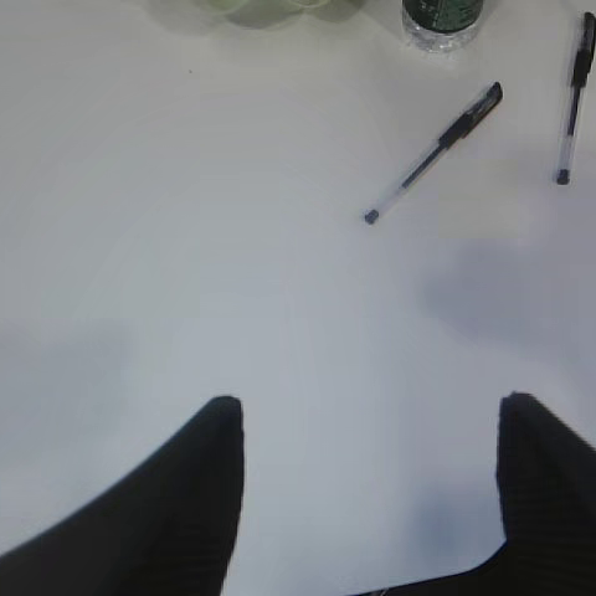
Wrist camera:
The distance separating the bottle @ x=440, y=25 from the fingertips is 39.3 centimetres.
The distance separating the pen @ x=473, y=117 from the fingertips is 37.7 centimetres.
